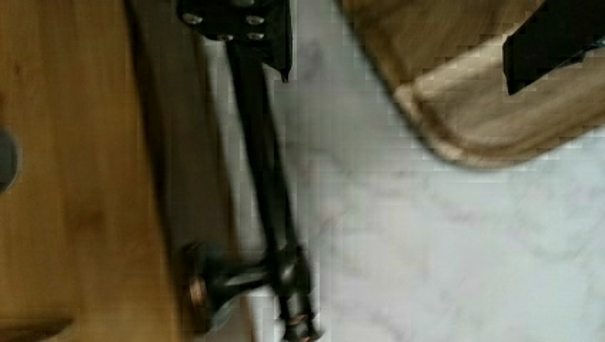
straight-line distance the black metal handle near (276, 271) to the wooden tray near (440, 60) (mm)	189
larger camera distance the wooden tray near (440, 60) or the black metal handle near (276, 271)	wooden tray
